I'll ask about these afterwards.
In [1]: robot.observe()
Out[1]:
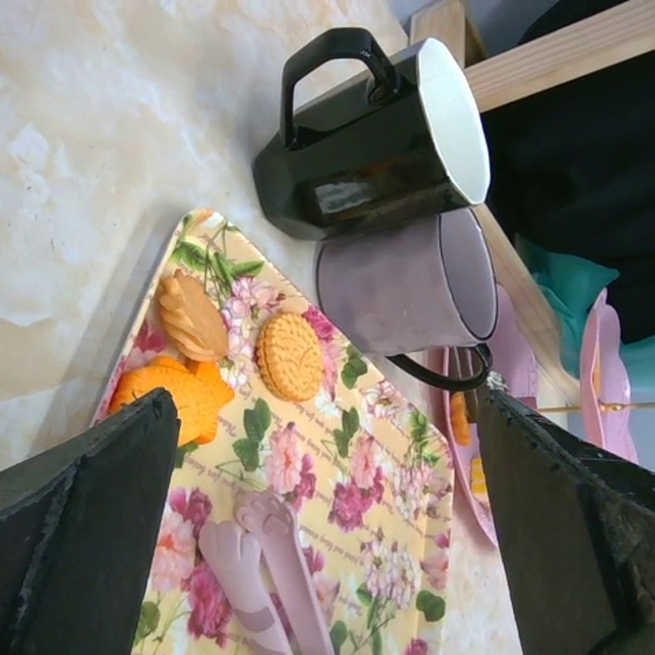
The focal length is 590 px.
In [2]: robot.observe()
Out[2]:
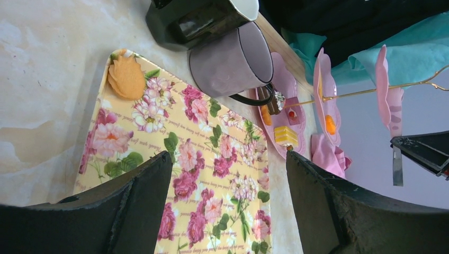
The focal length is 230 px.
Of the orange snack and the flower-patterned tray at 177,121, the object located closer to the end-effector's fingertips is the flower-patterned tray.
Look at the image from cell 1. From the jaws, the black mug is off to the right as seen in the photo.
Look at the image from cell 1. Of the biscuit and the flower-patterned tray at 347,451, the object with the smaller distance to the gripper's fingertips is the biscuit.
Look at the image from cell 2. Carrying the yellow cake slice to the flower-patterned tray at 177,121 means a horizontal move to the left in the frame.
